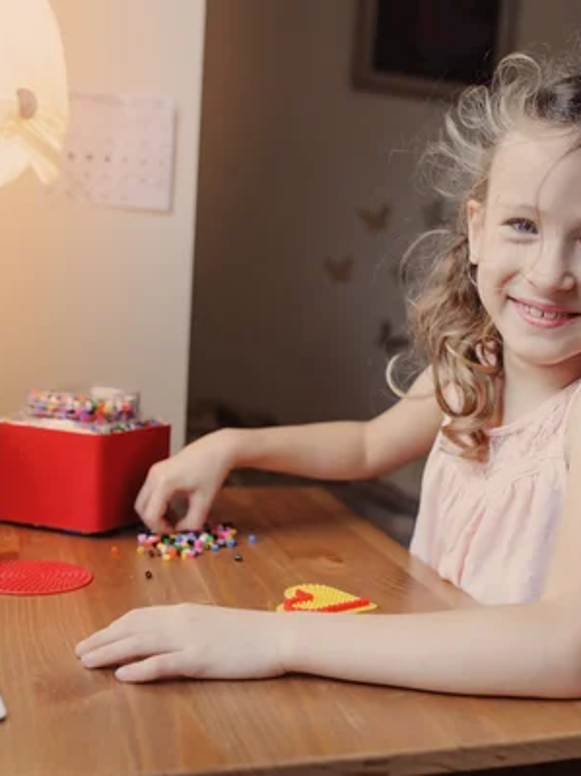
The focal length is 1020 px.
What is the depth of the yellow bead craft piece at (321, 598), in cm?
79.3
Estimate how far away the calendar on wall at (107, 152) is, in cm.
131.0
